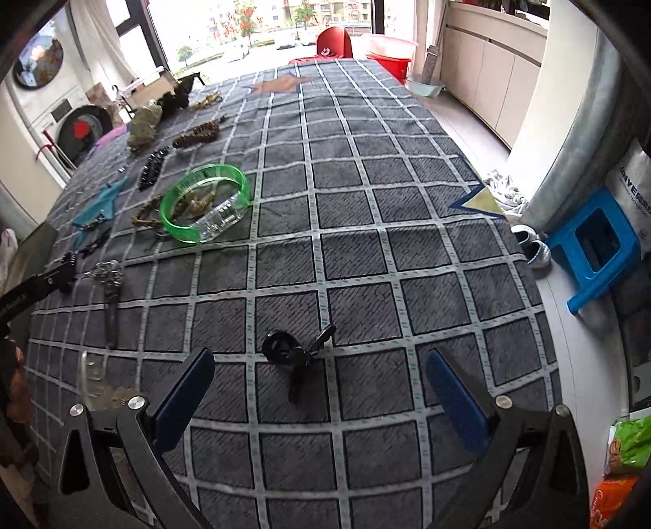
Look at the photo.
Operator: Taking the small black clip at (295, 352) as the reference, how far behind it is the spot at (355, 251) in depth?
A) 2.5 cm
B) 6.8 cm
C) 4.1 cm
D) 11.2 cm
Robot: C
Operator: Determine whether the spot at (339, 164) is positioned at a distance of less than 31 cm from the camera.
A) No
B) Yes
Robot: B
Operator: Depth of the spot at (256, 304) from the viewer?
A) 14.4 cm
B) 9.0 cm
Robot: A
